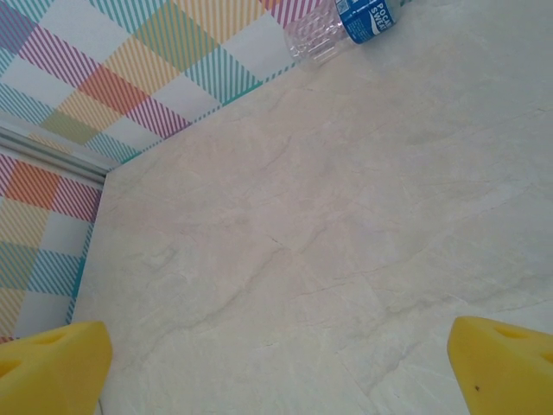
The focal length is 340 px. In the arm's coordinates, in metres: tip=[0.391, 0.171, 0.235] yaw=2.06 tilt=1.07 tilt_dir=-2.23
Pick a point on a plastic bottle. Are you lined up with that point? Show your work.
Plastic bottle: pixel (315, 43)
Going straight down, the gripper lands at: (459, 361)
Offset right in the image ≈ -0.078 m
Offset up in the image ≈ 0.394 m
Image right, in the arm's axes = (cos(yaw), sin(yaw)) = (cos(2.06), sin(2.06)) = (-0.470, 0.883)
Image up, in the arm's axes = (-sin(yaw), cos(yaw)) = (-0.883, -0.470)
Move = offset right × image right + offset up × image up = -0.078 × (-0.470, 0.883) + 0.394 × (-0.883, -0.470) = (-0.311, -0.254) m
New position = tip + move = (0.391, 0.171) + (-0.311, -0.254) = (0.080, -0.083) m
Length of the move = √((-0.311)² + (-0.254)²) = 0.402 m
Lined up (within 0.02 m)? 0.402 ≥ 0.02, so no
